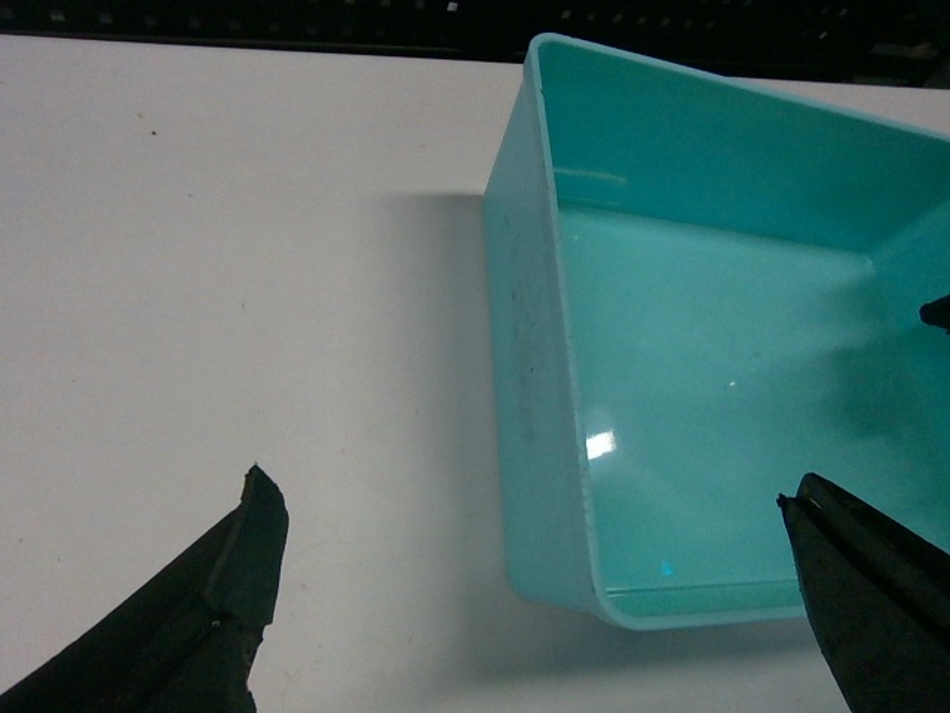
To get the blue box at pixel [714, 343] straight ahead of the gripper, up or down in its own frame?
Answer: down
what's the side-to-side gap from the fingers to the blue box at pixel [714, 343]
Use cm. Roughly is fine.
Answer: right by 13 cm
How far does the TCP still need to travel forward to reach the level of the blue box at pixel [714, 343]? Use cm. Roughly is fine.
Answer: approximately 24 cm
